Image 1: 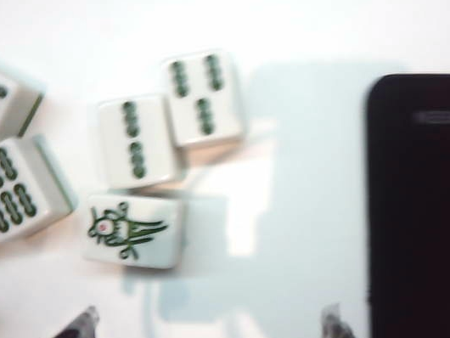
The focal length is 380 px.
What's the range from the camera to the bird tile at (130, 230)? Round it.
Approximately 18 centimetres.

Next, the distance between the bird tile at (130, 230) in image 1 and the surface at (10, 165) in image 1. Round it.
I'd say 7 centimetres.

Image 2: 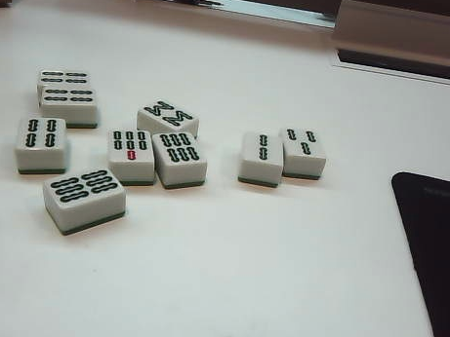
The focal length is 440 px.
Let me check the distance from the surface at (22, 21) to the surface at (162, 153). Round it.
~36 centimetres

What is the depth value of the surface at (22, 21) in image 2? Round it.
56 centimetres.

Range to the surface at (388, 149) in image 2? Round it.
The surface at (388, 149) in image 2 sits about 43 centimetres away.

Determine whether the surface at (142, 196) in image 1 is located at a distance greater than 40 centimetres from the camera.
No

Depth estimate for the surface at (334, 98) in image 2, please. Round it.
Approximately 51 centimetres.

